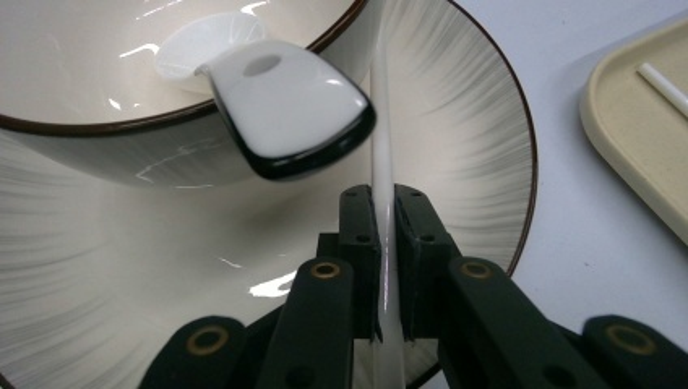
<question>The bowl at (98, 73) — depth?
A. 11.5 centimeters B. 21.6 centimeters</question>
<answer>A.</answer>
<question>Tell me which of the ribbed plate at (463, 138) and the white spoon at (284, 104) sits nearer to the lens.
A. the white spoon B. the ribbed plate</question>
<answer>A.</answer>
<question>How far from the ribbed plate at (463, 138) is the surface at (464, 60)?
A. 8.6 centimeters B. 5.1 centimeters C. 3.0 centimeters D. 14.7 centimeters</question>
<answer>C.</answer>
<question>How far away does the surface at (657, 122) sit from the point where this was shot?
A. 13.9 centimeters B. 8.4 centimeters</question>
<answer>A.</answer>
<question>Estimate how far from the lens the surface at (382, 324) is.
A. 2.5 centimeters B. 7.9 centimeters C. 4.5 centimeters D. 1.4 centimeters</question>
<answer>B.</answer>
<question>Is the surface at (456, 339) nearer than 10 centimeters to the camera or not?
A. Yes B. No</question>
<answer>A.</answer>
